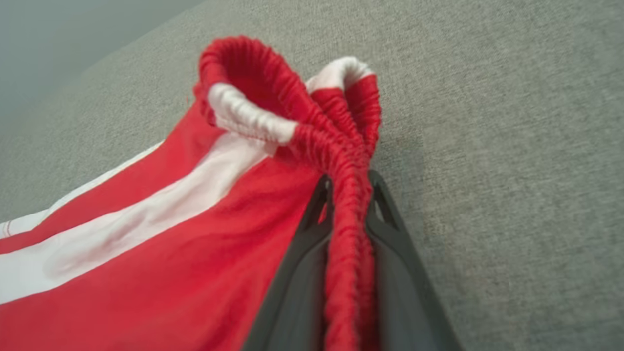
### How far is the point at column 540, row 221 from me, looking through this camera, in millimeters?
105 mm

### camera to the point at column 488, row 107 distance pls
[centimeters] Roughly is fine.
13 cm

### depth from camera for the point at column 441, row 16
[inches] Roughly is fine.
6 in

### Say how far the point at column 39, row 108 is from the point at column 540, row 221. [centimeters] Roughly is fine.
44 cm

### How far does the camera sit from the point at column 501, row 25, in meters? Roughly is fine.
0.14 m

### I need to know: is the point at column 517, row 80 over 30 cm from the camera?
No

